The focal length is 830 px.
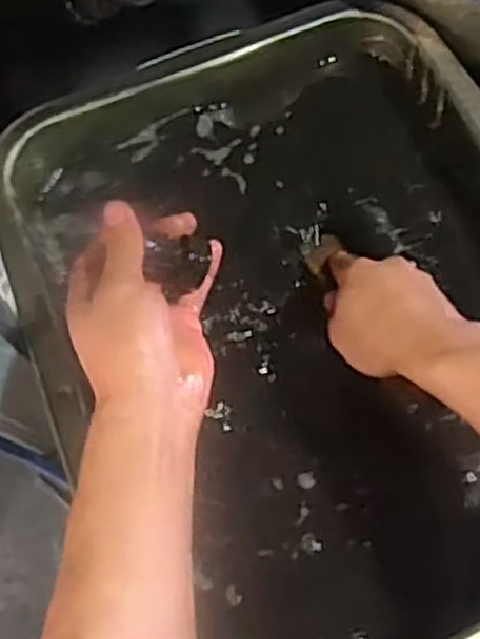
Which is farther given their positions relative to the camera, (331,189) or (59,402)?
(331,189)

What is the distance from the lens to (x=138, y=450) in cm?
42.8

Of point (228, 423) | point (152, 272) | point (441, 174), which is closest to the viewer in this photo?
point (152, 272)

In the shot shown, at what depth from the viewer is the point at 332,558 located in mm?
553

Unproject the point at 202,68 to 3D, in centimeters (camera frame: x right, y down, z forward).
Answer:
(-3.0, -20.4, 66.6)

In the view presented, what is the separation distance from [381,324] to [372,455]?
115mm

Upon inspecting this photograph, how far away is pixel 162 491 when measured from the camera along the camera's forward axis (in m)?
0.429

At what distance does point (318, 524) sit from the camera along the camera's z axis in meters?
0.562

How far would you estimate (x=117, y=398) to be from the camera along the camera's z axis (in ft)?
1.448

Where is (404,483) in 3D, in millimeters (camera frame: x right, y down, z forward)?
(111, 110, 558)

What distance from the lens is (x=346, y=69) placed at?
0.696 meters

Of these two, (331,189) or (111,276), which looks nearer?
(111,276)

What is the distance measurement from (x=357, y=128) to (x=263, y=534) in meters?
0.335

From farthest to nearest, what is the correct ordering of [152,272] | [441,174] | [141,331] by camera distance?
[441,174]
[152,272]
[141,331]

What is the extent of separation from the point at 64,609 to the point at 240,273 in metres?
0.301

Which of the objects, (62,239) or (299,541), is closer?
(299,541)

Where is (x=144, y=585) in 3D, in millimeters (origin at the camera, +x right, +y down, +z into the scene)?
(-44, 126, 409)

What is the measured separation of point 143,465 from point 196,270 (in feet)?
0.480

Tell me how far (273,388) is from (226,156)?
0.660 feet

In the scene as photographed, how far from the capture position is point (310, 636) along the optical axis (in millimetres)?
538

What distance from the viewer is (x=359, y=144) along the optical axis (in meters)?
0.675

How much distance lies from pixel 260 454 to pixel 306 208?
0.201m

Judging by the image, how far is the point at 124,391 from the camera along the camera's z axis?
1.451 ft
